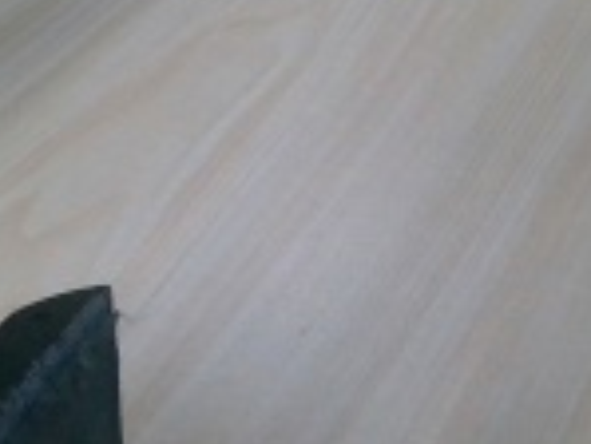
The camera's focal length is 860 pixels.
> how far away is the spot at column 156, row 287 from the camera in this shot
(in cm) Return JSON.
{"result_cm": 21.7}
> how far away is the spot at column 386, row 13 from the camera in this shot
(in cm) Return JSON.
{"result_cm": 28.8}
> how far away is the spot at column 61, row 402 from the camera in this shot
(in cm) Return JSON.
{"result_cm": 8.2}
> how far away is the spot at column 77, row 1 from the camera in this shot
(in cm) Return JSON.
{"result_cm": 29.7}
